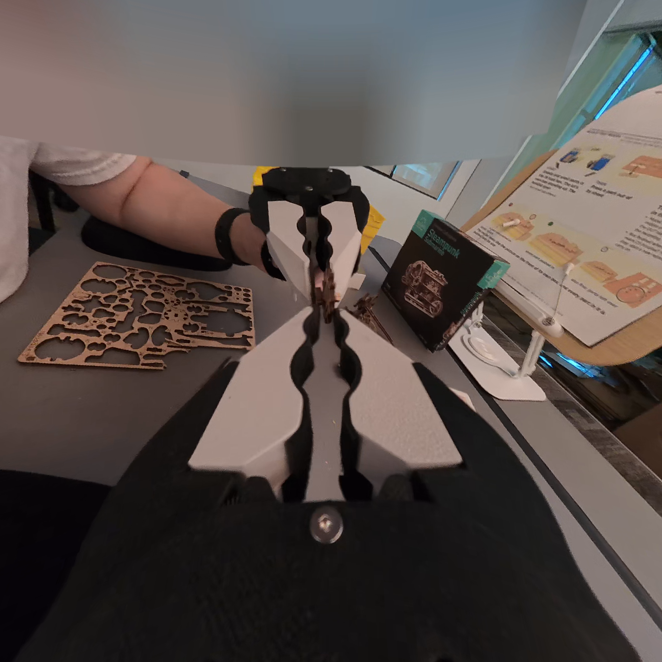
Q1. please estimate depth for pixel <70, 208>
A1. 126.8 centimeters

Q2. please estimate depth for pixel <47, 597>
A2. 12.6 centimeters

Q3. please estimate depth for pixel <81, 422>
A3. 20.1 centimeters

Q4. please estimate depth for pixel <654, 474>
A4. 183.1 centimeters

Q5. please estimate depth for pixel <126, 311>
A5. 28.7 centimeters

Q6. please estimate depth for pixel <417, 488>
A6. 6.1 centimeters

